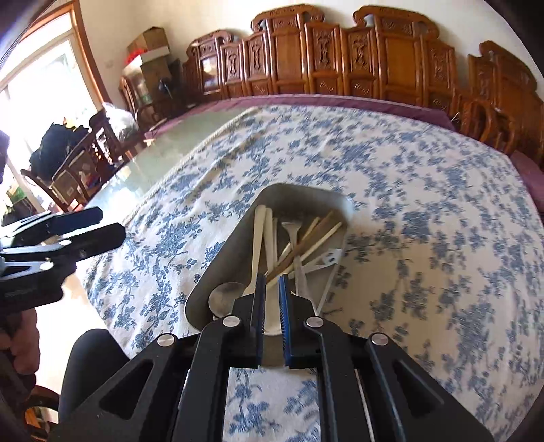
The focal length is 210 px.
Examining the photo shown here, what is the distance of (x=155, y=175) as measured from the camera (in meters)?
0.515

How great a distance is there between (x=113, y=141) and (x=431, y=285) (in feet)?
5.710

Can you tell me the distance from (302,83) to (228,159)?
3.478 feet

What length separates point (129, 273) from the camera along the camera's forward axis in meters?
0.302

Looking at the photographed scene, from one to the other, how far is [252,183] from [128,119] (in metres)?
1.826

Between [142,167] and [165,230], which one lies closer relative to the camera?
[165,230]

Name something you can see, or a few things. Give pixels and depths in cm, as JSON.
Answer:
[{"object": "metal spoon", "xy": [223, 299], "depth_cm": 21.5}, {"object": "skull-faced utensil", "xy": [326, 258], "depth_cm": 23.8}, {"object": "metal tray", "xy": [221, 258], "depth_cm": 22.9}, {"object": "white plastic fork", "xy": [258, 234], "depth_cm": 25.0}, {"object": "metal fork", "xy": [293, 238], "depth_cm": 25.9}]

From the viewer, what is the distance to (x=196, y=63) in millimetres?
1326

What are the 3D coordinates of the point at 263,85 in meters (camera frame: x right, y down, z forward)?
(-0.051, -1.025, 1.233)

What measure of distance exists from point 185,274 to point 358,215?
0.265m

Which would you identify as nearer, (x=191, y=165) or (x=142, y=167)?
(x=191, y=165)

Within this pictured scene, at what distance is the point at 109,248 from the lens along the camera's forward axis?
0.376ft

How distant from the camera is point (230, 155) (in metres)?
0.470

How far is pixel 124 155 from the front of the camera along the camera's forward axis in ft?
3.780

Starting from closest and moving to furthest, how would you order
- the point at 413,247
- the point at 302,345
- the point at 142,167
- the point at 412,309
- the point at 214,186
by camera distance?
the point at 302,345 → the point at 412,309 → the point at 413,247 → the point at 214,186 → the point at 142,167

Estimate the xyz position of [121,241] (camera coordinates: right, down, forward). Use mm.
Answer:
(-107, 9, 123)

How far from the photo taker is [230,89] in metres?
1.368

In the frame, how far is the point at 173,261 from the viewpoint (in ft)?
0.961
